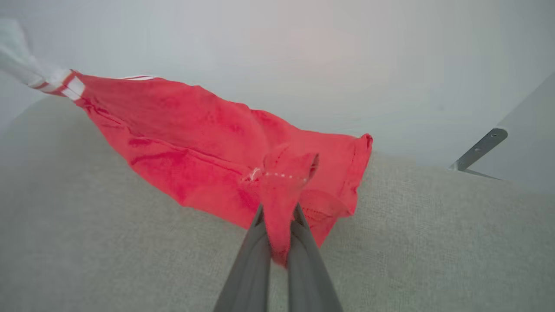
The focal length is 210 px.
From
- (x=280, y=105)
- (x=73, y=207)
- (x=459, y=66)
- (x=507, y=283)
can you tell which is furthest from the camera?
(x=280, y=105)

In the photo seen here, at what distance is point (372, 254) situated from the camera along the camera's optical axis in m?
0.21

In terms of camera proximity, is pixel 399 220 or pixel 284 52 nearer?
pixel 399 220

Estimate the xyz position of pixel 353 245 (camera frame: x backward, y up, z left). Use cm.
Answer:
(-21.6, -9.2, -7.8)

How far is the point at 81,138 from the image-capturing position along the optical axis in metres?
0.32

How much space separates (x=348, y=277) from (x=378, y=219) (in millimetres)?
72

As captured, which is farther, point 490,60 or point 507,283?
point 490,60

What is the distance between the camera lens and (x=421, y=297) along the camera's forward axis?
188 mm

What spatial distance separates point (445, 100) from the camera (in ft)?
1.24

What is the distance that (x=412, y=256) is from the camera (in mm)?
209

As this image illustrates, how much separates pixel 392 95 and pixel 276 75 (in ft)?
0.77

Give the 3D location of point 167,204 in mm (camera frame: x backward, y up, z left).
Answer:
(-245, -57, 126)

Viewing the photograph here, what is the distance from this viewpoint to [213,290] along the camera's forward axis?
0.634ft

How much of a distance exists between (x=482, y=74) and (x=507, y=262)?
0.916 feet

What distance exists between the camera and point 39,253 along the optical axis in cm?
21.6

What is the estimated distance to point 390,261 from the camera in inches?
8.14

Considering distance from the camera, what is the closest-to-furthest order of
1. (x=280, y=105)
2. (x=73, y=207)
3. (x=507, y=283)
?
(x=507, y=283)
(x=73, y=207)
(x=280, y=105)

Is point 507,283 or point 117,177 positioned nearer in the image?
point 507,283

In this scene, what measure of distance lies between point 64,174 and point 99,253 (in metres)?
0.14

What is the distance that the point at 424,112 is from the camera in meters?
0.41

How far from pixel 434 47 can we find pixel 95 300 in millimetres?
524

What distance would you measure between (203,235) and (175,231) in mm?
32

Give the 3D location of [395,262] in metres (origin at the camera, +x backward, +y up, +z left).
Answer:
(-0.206, -0.106, -0.117)
